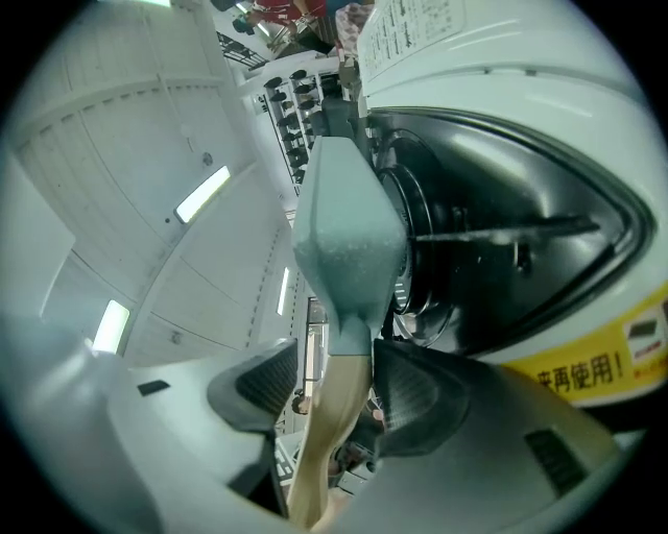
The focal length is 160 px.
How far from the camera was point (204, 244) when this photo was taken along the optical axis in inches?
72.31

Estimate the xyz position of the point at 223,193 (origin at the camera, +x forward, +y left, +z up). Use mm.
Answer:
(2044, 1698, 1115)

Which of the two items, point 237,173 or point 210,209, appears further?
point 237,173

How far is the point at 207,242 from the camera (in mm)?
1892

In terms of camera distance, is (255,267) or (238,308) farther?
(255,267)

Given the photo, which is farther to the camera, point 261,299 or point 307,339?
point 307,339

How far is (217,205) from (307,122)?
6.498ft

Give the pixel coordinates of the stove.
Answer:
(501, 58)

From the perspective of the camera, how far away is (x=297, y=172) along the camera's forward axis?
2.740 m

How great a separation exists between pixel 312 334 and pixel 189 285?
3.763 metres

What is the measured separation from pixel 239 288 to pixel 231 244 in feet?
2.543

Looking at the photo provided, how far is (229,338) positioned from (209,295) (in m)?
0.764

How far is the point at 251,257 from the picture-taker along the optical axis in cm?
296.7

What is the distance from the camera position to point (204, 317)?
1.703 metres

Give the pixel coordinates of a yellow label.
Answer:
(597, 364)

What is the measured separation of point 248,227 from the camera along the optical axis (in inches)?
116.62

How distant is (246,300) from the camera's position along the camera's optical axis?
2.688 m

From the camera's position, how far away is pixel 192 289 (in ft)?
5.230

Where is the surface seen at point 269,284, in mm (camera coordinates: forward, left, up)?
(3389, 1426, -426)
